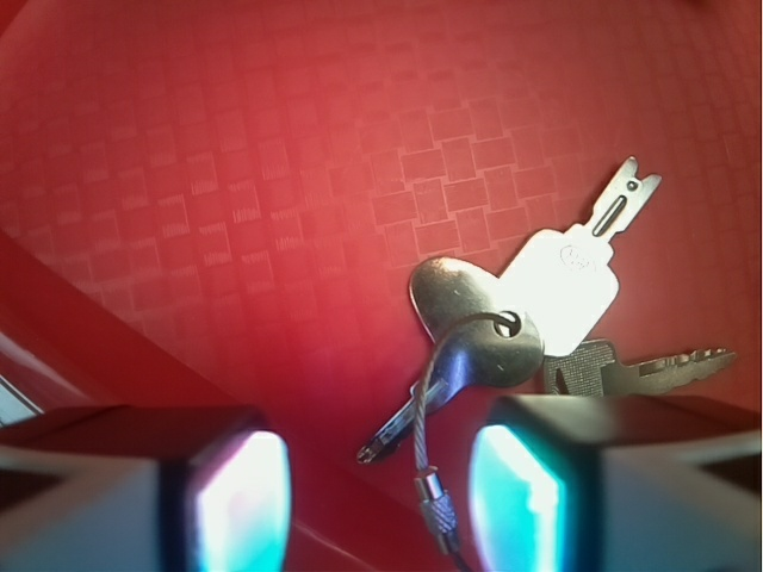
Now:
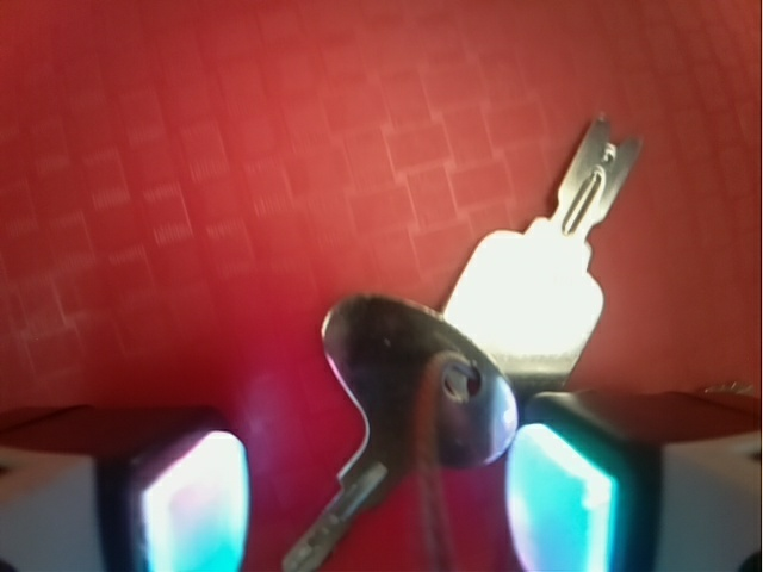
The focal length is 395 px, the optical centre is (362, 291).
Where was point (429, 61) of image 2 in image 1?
[503, 94]
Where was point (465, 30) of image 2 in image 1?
[529, 74]
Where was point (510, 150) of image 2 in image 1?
[557, 161]
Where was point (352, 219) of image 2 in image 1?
[443, 201]
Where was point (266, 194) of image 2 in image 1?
[383, 179]
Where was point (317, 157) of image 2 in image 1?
[421, 155]
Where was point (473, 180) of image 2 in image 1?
[530, 180]
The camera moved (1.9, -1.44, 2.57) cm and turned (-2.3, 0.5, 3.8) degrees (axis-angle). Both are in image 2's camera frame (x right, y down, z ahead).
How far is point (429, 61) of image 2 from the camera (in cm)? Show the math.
In image 1: (503, 94)
Lens distortion: small
With the camera's turn undone = (503, 94) rotated by (2.3, -0.5, -3.8) degrees = (488, 65)
Parallax in x = 488 - 429 = 59 px
Pixels from centre = 488 - 362 = 126 px
Depth = (focal length * move right - pixels from centre * move ahead) / parallax = (395 * 1.9 - 126 * 2.57) / 59 = (750.5 - 323.82) / 59 = 426.68 / 59 = 7.2 cm
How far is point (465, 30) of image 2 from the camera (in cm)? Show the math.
In image 1: (529, 74)
Lens distortion: too large to triangulate
Depth ~ 6.8 cm
